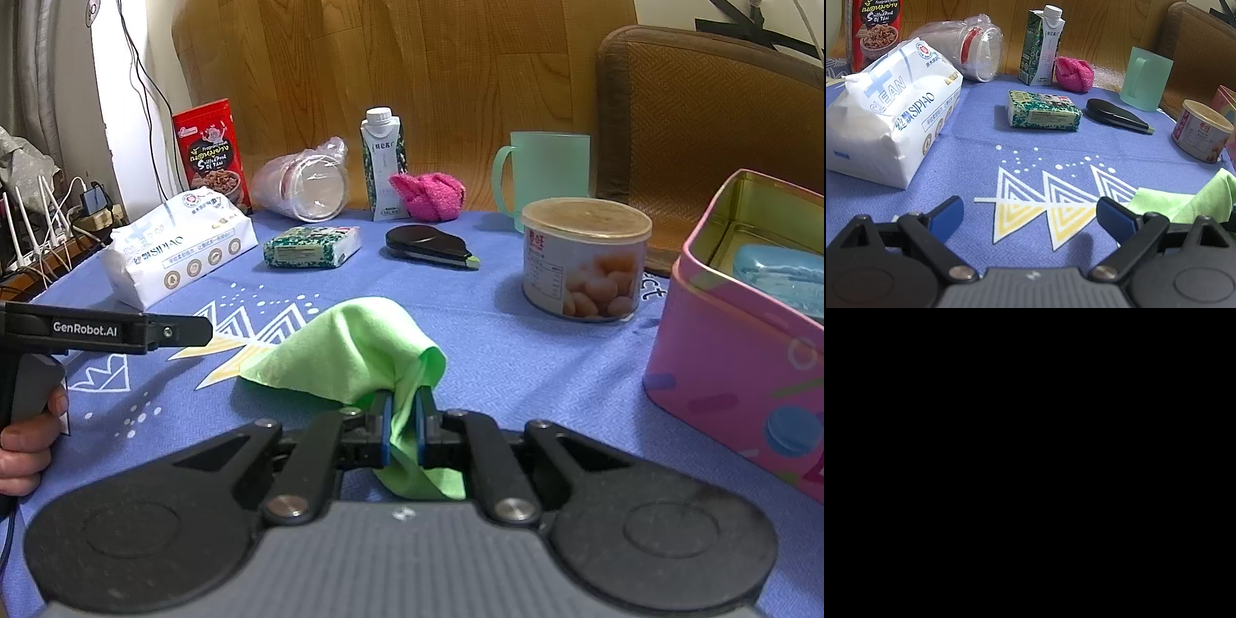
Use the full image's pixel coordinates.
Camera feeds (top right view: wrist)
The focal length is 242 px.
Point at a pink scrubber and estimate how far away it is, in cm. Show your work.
Location: (1074, 73)
Opposite edges: (1054, 71), (1094, 79)
Size in the image = √((1094 − 1054)² + (79 − 71)²) = 41 px
Physical size ≈ 6.7 cm
Depth = focal length × physical size ÷ size in the image = 242 × 6.7 ÷ 41 = 39.5 cm
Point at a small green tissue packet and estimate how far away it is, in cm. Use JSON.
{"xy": [1043, 112], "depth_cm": 24.7}
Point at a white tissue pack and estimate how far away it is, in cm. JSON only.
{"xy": [891, 112], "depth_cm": 14.3}
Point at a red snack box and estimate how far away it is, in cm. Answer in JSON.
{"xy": [876, 14], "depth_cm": 27.3}
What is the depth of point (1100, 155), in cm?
23.9
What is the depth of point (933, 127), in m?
0.185
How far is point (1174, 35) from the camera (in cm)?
41.4
